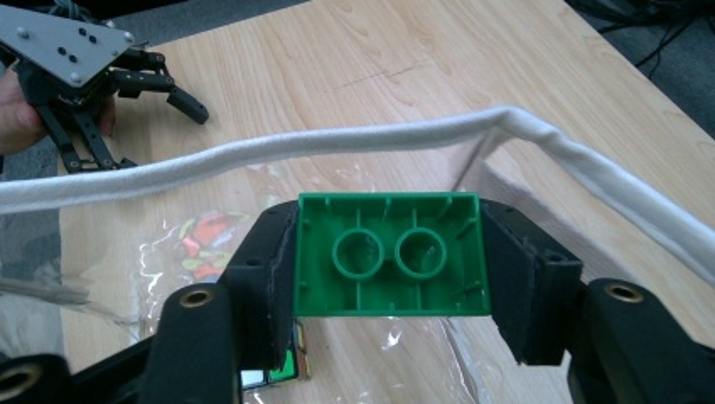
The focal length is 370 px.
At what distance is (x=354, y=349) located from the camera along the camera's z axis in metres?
0.28

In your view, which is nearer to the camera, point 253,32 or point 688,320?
point 688,320

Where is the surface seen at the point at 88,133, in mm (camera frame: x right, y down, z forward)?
(-221, -57, 299)

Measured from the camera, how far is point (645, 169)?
33.9 cm

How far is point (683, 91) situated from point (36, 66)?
164.8 cm

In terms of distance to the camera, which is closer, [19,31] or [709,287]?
[19,31]

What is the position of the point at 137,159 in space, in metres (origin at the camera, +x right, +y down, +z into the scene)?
(-0.216, -0.043, 0.359)

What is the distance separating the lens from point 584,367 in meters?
0.07

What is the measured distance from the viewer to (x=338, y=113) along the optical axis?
0.38 m

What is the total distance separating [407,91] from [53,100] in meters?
0.31

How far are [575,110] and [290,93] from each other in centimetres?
29.6

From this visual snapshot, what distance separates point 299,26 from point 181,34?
3.687 feet

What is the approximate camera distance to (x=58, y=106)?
11.47 inches

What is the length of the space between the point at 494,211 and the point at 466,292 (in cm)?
2.2

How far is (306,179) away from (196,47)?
0.23m

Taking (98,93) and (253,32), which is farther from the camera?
(253,32)

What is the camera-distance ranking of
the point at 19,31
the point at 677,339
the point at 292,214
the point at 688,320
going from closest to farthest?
the point at 677,339
the point at 292,214
the point at 19,31
the point at 688,320

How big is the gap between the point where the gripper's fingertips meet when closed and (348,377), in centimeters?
19.6

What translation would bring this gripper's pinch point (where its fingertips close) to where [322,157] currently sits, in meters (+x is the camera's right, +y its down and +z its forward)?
(-0.041, -0.050, 0.241)

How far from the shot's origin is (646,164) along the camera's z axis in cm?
34.1

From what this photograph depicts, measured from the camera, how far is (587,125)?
36.3 centimetres

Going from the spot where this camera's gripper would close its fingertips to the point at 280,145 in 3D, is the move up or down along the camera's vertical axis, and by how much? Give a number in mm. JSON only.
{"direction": "up", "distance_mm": 23}

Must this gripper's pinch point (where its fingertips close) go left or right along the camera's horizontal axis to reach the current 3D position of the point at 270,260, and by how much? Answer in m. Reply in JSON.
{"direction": "left", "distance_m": 0.026}

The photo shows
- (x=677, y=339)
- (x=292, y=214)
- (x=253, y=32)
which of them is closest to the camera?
(x=677, y=339)

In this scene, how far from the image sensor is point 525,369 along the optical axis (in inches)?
10.45

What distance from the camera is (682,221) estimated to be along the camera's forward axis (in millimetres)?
97

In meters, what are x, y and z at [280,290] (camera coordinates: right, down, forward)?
(-0.016, 0.019, 0.078)
